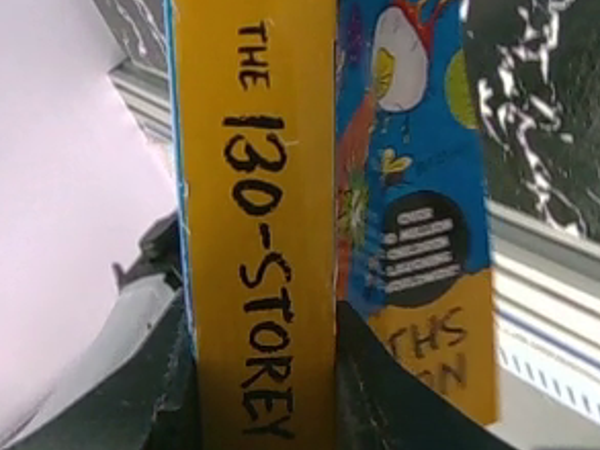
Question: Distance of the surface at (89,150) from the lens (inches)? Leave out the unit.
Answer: 34.8

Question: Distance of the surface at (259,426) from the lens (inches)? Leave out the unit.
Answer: 4.2

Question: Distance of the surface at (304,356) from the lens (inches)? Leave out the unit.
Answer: 4.1

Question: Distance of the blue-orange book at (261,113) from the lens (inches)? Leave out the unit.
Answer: 3.6

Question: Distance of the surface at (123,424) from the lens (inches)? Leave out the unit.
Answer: 3.4

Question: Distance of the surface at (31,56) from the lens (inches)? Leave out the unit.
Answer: 31.8

